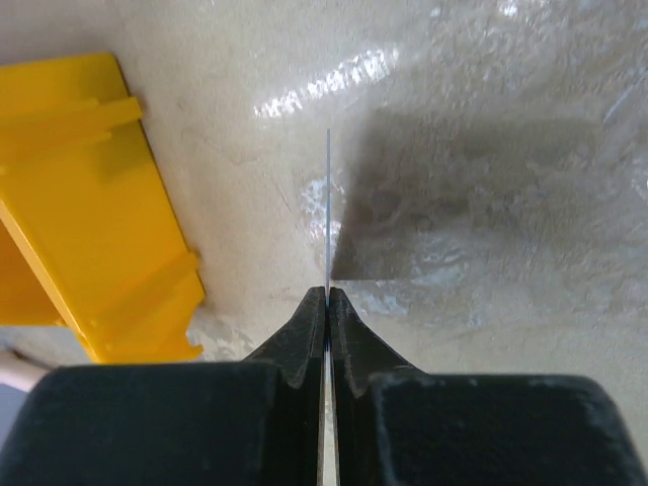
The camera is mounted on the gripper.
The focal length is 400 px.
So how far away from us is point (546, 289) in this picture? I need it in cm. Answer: Roughly 14.7 cm.
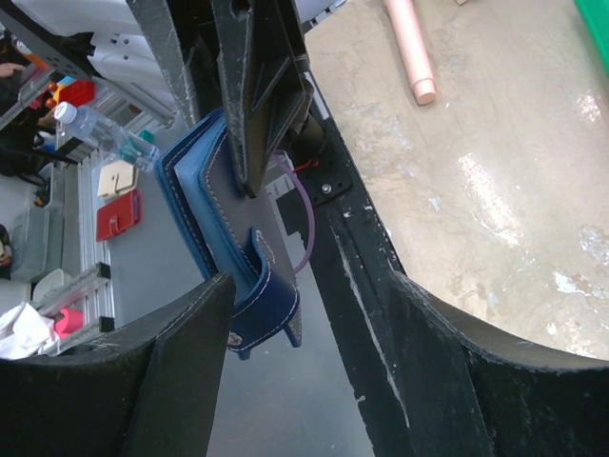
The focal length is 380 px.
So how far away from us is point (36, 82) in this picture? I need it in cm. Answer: Roughly 122.8 cm.
